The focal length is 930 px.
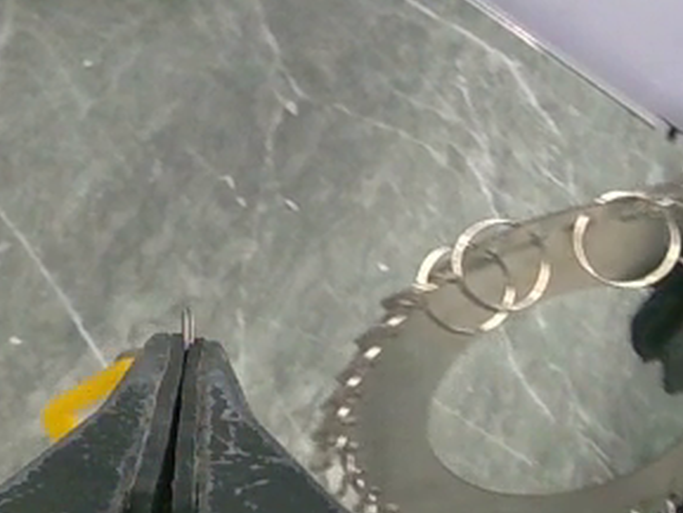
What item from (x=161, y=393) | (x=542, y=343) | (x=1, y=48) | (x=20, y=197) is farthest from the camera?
(x=542, y=343)

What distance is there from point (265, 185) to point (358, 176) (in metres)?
0.065

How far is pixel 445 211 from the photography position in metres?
0.614

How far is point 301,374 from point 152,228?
118 mm

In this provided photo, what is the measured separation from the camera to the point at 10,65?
1.765 feet

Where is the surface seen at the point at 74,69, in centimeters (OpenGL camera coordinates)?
(-16.4, 11.5, -55.4)

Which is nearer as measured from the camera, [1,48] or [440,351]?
[440,351]

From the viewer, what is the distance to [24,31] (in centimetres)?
55.4

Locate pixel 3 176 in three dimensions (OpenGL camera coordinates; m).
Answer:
(-0.190, 0.045, -0.502)

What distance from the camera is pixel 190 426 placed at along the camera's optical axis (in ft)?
0.331

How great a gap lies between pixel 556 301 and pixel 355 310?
14.3 centimetres

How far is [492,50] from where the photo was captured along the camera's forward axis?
2.320 ft

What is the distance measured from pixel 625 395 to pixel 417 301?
0.399m

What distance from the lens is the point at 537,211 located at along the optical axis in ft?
2.116

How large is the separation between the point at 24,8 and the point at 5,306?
0.682 feet

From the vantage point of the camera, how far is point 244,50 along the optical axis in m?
0.615

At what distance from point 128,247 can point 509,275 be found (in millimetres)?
320

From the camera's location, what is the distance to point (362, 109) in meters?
0.630

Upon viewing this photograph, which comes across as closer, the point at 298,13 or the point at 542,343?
the point at 542,343

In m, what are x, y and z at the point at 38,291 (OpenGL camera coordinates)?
(-0.161, -0.019, -0.478)

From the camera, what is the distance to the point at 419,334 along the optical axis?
242mm

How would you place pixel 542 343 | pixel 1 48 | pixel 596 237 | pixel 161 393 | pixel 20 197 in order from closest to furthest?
1. pixel 161 393
2. pixel 596 237
3. pixel 20 197
4. pixel 1 48
5. pixel 542 343

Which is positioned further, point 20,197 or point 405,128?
point 405,128
